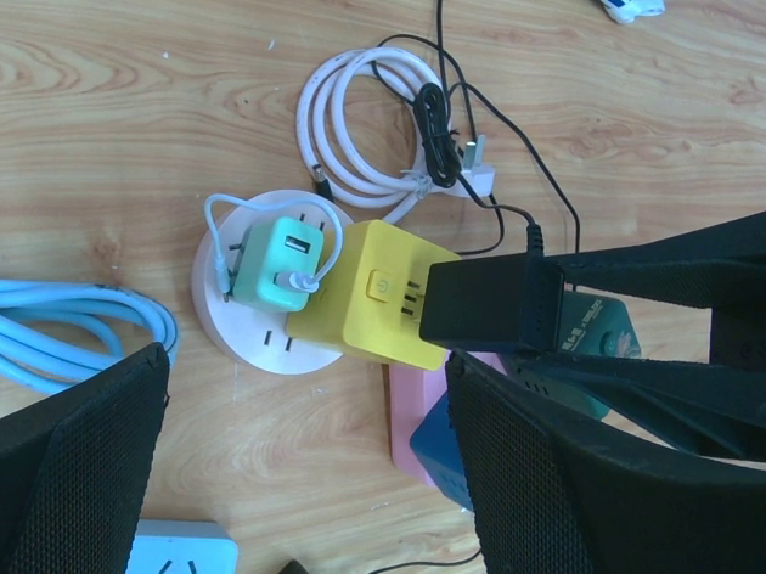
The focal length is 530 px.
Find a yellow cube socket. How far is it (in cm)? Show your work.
Location: (359, 318)
Edges: (360, 355), (400, 228)
Size in pixels = √((400 - 360)² + (355 - 228)²) = 133 px
Physical size ≈ 6.1 cm
Depth = focal length · physical size / size in pixels = 530 · 6.1 / 133 = 24.3 cm
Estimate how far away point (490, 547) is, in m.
0.108
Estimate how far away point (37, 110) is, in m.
0.260
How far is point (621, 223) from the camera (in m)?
0.447
